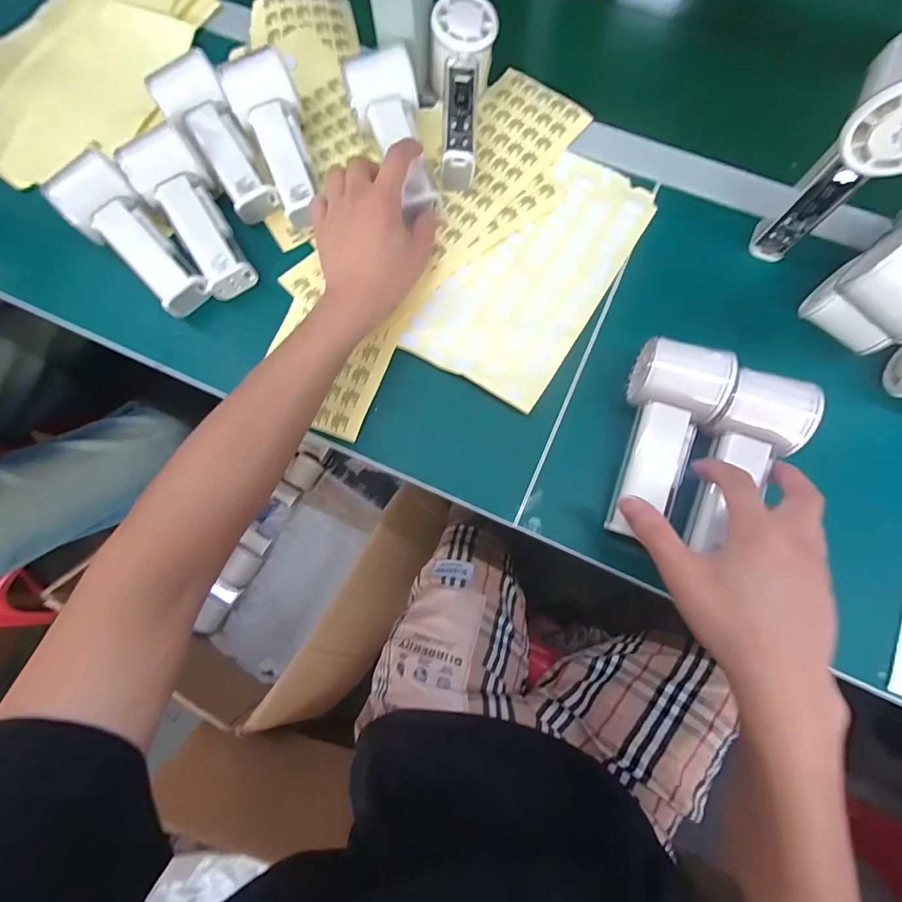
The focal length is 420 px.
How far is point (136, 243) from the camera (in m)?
0.347
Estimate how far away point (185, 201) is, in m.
0.346
